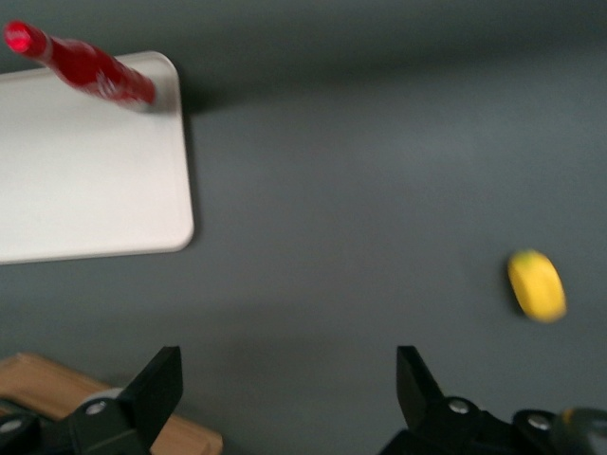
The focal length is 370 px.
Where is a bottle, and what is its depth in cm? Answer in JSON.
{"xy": [90, 68], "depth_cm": 38.4}
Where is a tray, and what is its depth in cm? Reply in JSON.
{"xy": [86, 180], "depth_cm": 52.3}
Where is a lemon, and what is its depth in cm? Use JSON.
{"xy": [536, 284], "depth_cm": 41.8}
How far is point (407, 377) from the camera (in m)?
0.119
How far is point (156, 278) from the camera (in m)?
0.519
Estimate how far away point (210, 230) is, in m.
0.505
